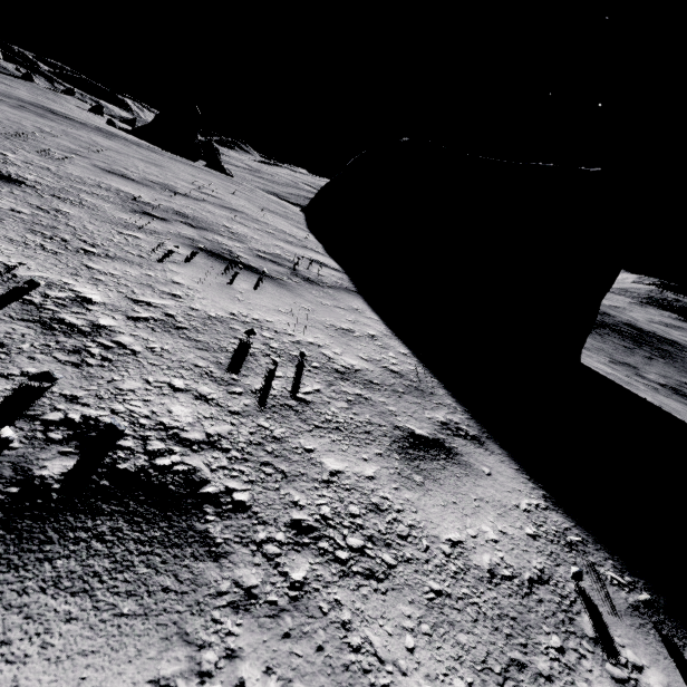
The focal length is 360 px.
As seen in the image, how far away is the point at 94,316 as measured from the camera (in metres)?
1.74

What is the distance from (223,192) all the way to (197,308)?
8.56 metres

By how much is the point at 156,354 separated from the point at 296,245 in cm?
471

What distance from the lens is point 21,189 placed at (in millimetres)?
3317

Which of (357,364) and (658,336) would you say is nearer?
(357,364)

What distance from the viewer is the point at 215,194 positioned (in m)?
8.24

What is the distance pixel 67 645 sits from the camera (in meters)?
0.67

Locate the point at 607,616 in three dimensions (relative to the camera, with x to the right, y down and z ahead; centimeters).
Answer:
(92, 96, 124)

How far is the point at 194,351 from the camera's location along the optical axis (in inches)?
70.1

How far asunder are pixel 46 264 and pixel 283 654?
2316 mm

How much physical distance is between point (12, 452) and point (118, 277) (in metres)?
1.59

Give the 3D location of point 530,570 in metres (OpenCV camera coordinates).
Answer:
(0.68, 0.83, 1.30)

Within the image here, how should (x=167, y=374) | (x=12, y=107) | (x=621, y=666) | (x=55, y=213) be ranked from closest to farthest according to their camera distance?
(x=621, y=666), (x=167, y=374), (x=55, y=213), (x=12, y=107)

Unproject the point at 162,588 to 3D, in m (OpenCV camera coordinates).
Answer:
(-0.41, 0.55, 0.81)

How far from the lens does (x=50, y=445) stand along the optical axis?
103cm

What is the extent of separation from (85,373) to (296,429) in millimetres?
825

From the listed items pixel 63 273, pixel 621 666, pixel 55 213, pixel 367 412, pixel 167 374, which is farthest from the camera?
pixel 55 213

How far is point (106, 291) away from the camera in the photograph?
2.03 m

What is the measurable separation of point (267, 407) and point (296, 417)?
14 centimetres

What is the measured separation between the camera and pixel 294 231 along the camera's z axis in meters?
7.93

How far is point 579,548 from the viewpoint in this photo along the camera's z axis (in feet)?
5.02

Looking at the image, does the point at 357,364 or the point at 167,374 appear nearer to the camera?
the point at 167,374

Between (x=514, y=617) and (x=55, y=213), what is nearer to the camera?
(x=514, y=617)
